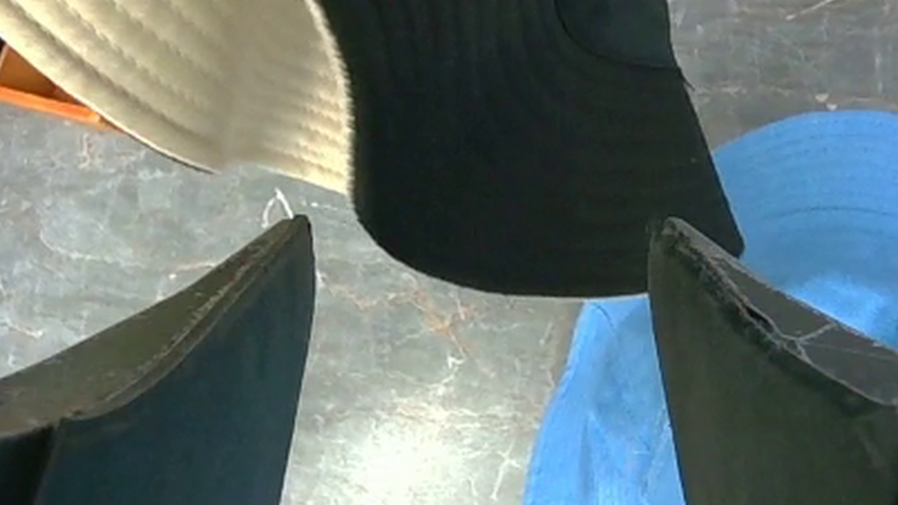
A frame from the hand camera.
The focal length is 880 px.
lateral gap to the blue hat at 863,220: 13.1 cm right
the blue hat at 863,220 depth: 29.9 cm
